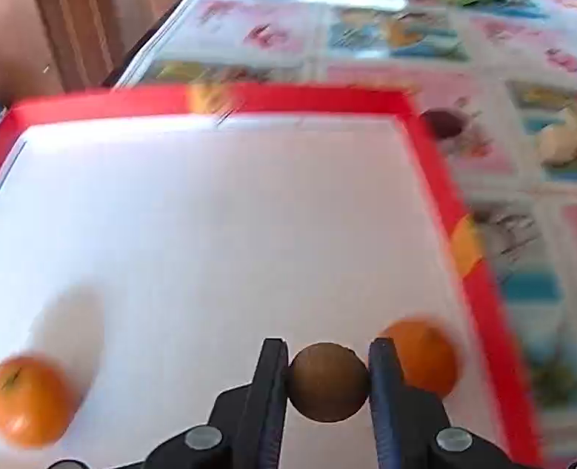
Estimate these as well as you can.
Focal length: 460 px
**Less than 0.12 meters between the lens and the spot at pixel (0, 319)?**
no

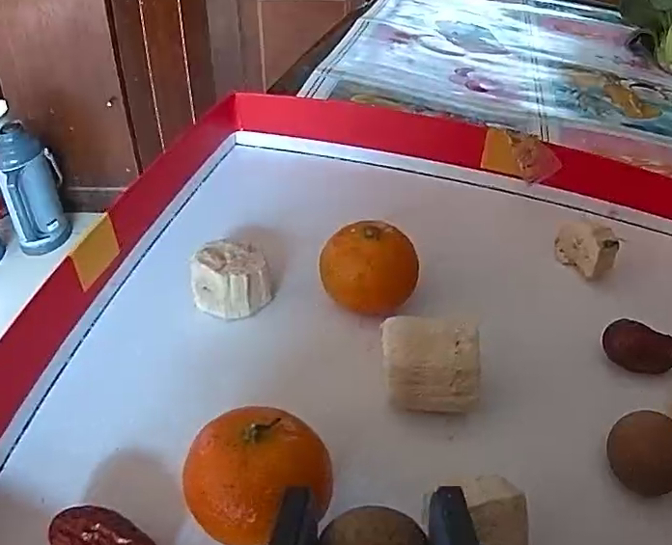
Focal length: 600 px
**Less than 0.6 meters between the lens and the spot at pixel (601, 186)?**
yes

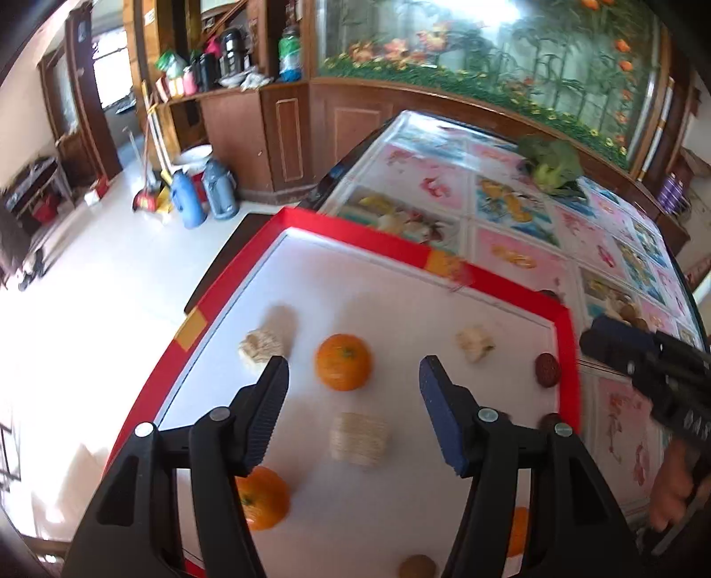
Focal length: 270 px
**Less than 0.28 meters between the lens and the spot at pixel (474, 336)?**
yes

